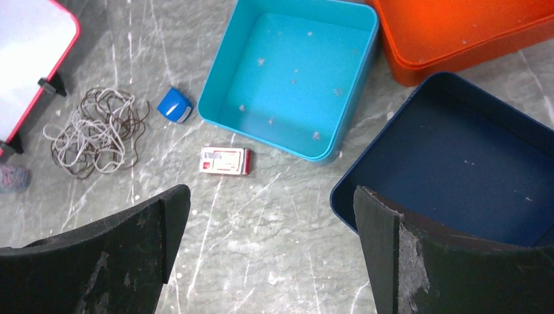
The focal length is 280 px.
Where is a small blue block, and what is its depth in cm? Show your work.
Pixel: (176, 104)
Edge pixels: (163, 97), (188, 116)
Apparent size = sqrt((188 - 163)^2 + (116 - 97)^2) = 31 px
Real size ≈ 4.7 cm
Depth = focal length * real size / apparent size = 280 * 4.7 / 31 = 42.5 cm
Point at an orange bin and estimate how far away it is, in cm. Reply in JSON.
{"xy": [445, 35], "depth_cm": 33.3}
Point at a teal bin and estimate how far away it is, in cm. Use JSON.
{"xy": [285, 82], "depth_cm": 39.1}
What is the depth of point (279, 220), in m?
0.374
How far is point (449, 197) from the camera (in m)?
0.313
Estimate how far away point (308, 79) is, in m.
0.381
